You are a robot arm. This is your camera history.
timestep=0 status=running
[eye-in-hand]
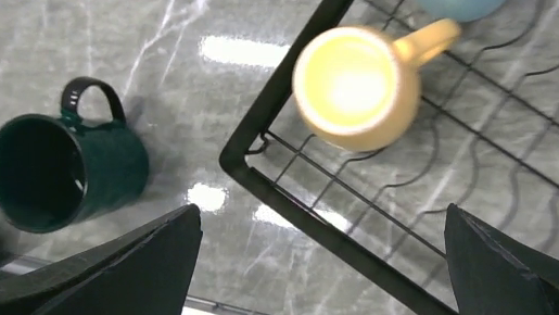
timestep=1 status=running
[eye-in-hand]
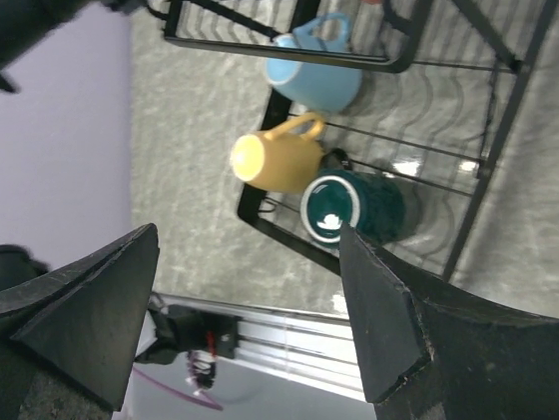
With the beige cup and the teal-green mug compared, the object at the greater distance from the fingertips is the beige cup.
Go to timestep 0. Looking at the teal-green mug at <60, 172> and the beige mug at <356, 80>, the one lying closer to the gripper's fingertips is the beige mug.
